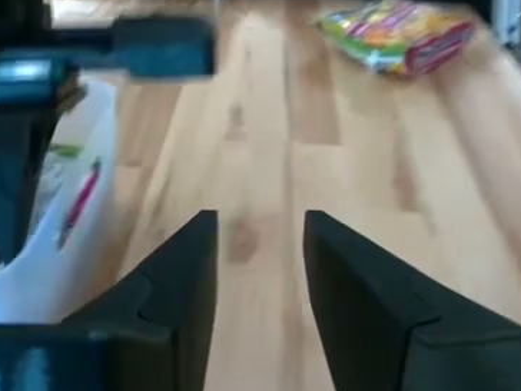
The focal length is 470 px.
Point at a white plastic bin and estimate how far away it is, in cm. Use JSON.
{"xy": [36, 290], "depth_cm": 19.3}
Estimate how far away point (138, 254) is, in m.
0.27
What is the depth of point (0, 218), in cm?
17.7
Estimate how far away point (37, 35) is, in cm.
16.1
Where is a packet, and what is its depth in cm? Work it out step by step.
Position in the image: (398, 35)
Endpoints: (325, 16), (456, 53)
Apparent span = sqrt((456 - 325)^2 + (53 - 16)^2) = 136 px
Physical span: about 13.0 cm
Depth = focal length * physical span / apparent span = 470 * 13.0 / 136 = 44.9 cm
